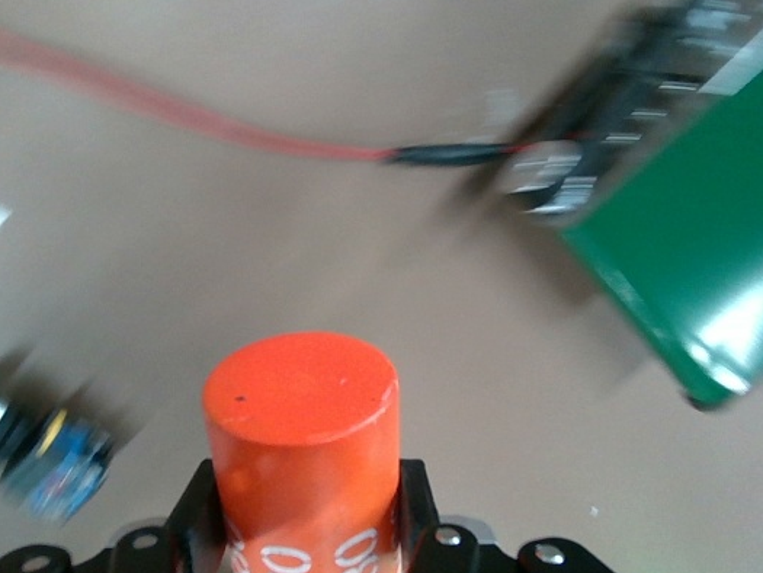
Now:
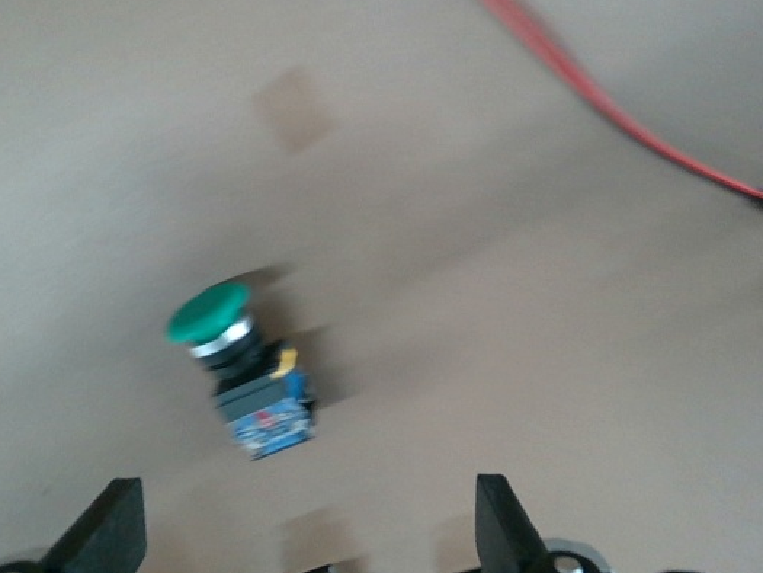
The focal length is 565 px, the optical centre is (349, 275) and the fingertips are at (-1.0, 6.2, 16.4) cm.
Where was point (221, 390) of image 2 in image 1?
[3, 478]
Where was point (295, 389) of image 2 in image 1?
[79, 446]
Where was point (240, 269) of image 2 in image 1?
out of view
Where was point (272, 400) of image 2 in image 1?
[48, 471]
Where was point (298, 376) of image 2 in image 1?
[82, 432]
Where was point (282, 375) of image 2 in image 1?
[49, 445]
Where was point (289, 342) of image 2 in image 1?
[59, 408]
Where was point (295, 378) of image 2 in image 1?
[79, 436]
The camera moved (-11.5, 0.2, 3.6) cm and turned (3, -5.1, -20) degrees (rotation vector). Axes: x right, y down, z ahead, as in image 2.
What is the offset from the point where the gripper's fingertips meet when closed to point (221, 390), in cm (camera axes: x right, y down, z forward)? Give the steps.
Match in image 1: (3, 478)
Lens distortion: small
Without the rotation = (3, 478) rotated by (-3, 5.1, 20) degrees = (13, 381)
Parallax in x = 13 − 221 = -208 px
Pixels from centre = 13 − 349 = -336 px
Depth = (focal length × move right − pixels from centre × move ahead) ÷ parallax = (565 × (-11.5) − (-336) × 3.6) ÷ (-208) = (-6497.5 − (-1209.6)) ÷ (-208) = -5287.9 ÷ (-208) = 25.4 cm
Right of the camera = (x − centre x) × depth ÷ focal length = (221 − 349) × 25.4 ÷ 565 = -5.8 cm
Down from the camera = (y − centre y) × depth ÷ focal length = (390 − 275) × 25.4 ÷ 565 = 5.2 cm
Offset = (right, down, depth) − fingertips = (-5.8, 5.2, 25.4) − (-1.0, 6.2, 16.4) = (-4.8, -1.0, 9.0) cm
Would the fingertips close on that exact spot? no
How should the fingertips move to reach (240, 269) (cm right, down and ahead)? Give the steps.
Match in image 1: out of view, so can't triangulate
Estimated depth ≈ 26.0 cm
Right of the camera = (x − centre x) × depth ÷ focal length = (240 − 349) × 26.0 ÷ 565 = -5.0 cm
Down from the camera = (y − centre y) × depth ÷ focal length = (269 − 275) × 26.0 ÷ 565 = -0.3 cm
Offset = (right, down, depth) − fingertips = (-5.0, -0.3, 26.0) − (-1.0, 6.2, 16.4) = (-4.0, -6.5, 9.6) cm
Would the fingertips close on that exact spot? no
